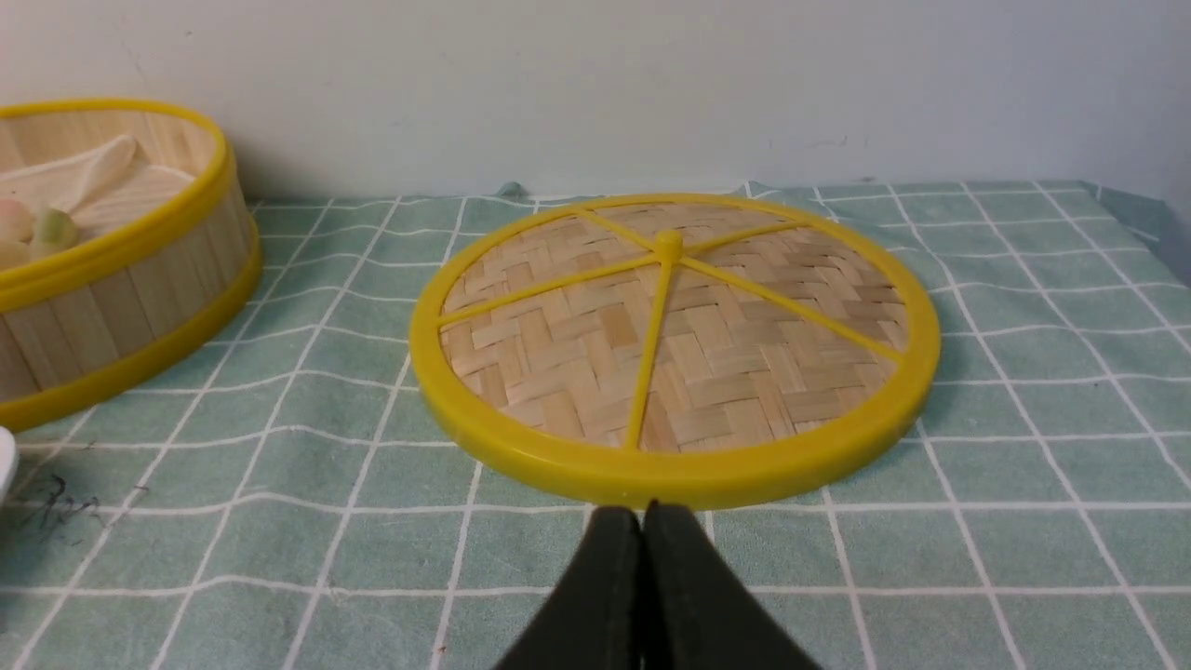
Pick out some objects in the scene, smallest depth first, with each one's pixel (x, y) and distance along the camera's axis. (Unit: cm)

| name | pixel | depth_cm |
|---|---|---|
| white plate | [8, 454] | 31.3 |
| yellow bamboo steamer basket | [696, 351] | 35.3 |
| yellow bamboo steamer basket | [83, 325] | 36.8 |
| green food item | [54, 232] | 45.2 |

